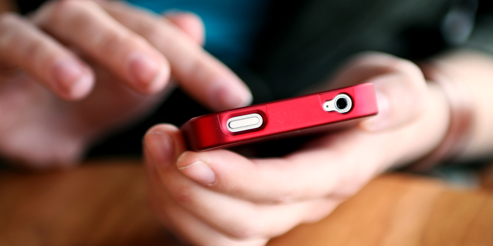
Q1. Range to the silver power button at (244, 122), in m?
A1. Its depth is about 0.115 m.

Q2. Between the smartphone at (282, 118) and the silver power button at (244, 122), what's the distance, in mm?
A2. Around 12 mm.

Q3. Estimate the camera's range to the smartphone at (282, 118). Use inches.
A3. About 4.6 in.

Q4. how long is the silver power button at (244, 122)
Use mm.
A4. I'd say 11 mm.

